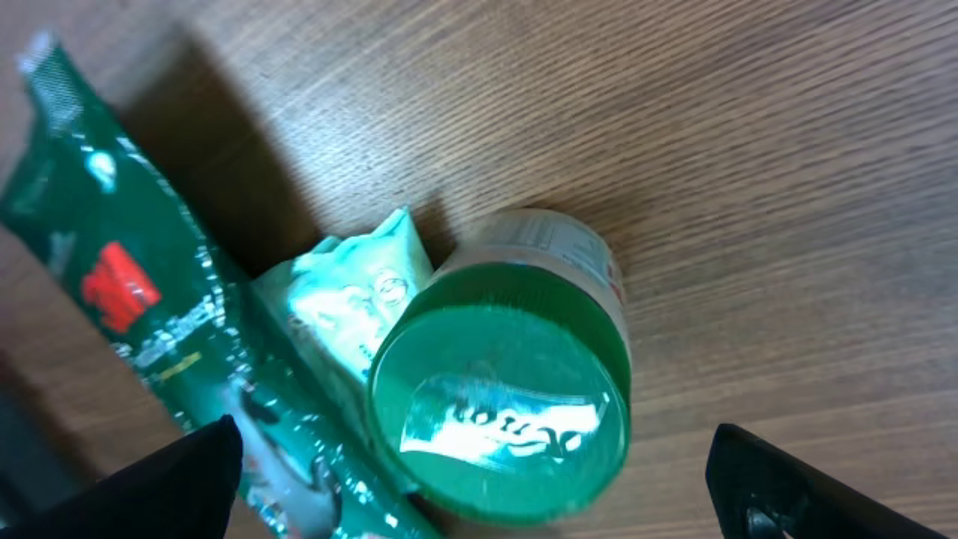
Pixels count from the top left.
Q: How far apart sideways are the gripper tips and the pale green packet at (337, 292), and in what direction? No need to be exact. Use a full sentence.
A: Centering the tool tip on the pale green packet at (337, 292) calls for a sideways translation of 5cm to the left.
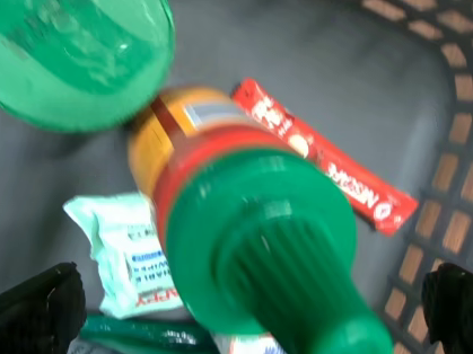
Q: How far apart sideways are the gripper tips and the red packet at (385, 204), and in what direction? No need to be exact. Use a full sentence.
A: Centering the tool tip on the red packet at (385, 204) calls for a sideways translation of 9cm to the right.
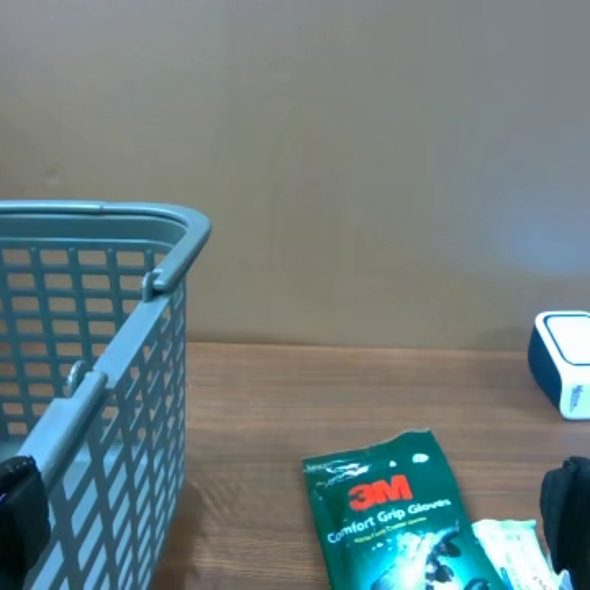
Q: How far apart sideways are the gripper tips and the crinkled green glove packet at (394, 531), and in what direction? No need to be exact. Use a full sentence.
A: Centering the tool tip on the crinkled green glove packet at (394, 531) calls for a sideways translation of 8cm to the right.
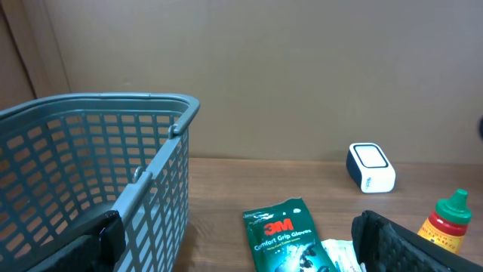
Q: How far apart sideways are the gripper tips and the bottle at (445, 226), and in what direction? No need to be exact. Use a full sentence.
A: Centering the tool tip on the bottle at (445, 226) calls for a sideways translation of 28cm to the right.
